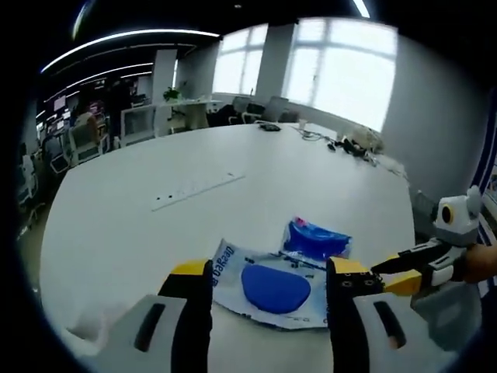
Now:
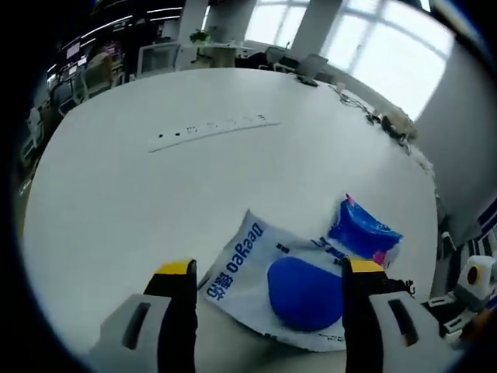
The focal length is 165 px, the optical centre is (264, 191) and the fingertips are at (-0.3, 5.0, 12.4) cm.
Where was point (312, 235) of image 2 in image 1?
[271, 249]
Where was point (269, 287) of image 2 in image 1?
[243, 285]
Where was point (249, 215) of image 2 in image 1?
[223, 241]
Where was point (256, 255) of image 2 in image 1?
[231, 265]
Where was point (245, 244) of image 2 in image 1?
[222, 258]
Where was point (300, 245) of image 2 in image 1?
[261, 257]
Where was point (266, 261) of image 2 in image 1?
[239, 268]
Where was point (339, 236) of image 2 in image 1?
[293, 248]
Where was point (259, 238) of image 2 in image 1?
[232, 255]
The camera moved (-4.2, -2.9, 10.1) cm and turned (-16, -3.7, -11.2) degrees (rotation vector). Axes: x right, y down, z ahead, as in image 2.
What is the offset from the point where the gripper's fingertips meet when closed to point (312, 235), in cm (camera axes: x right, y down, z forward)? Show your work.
In image 1: (271, 249)
Lens distortion: too large to triangulate
Depth ≈ 20.7 cm
Right of the camera ≈ 6.3 cm
Down from the camera ≈ 5.8 cm
From the fingertips = (right, down, depth) - fingertips = (6.3, 5.8, 20.7) - (-0.3, 5.0, 12.4) = (6.6, 0.8, 8.3) cm
Would closing now pinch that exact spot? no
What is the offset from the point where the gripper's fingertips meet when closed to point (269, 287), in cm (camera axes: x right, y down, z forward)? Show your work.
In image 1: (243, 285)
Lens distortion: significant, but it mostly cancels in the depth
Corrected for the turn = (243, 285) rotated by (16, 3.7, 11.2) degrees = (244, 227)
Parallax in y = 227 - 287 = -60 px
Pixels from centre = 227 - 191 = 36 px
Depth = (focal length * move down - pixels from centre * move ahead) / parallax = (165 * (-2.9) - 36 * 10.1) / (-60) = (-478.5 - 363.6) / (-60) = -842.1 / (-60) = 14.0 cm
Right of the camera ≈ 0.5 cm
Down from the camera ≈ 9.3 cm
From the fingertips = (right, down, depth) - fingertips = (0.5, 9.3, 14.0) - (-0.3, 5.0, 12.4) = (0.8, 4.3, 1.6) cm
Would closing now pinch that exact spot? no
